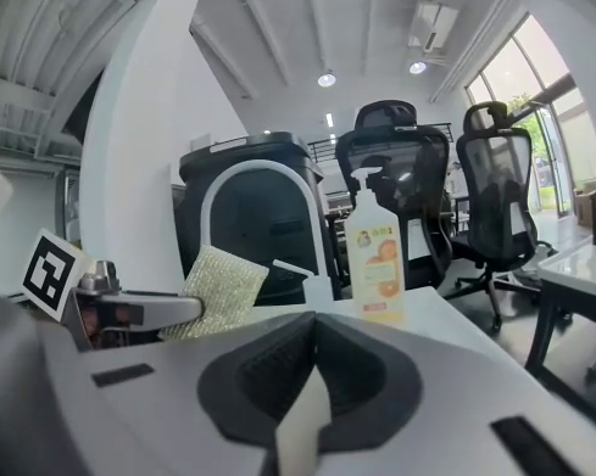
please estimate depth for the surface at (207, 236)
30.5 centimetres

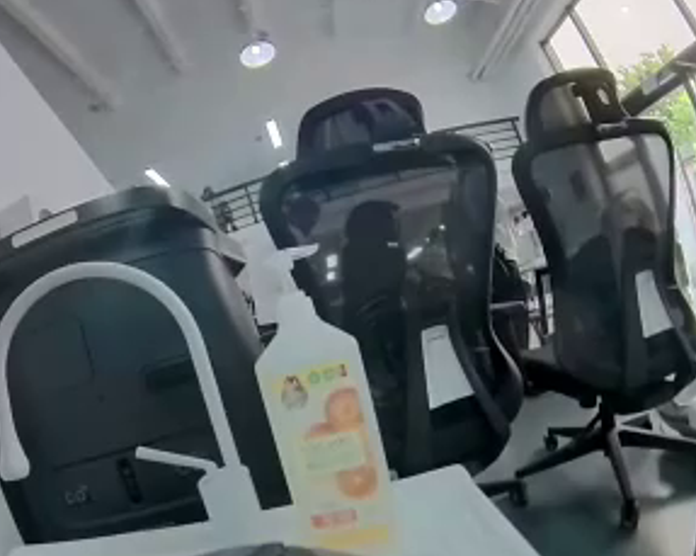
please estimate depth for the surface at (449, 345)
72.3 centimetres

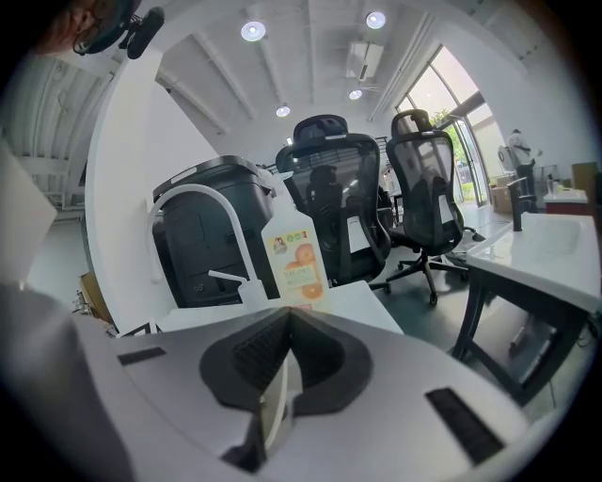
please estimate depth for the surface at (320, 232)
66.0 centimetres

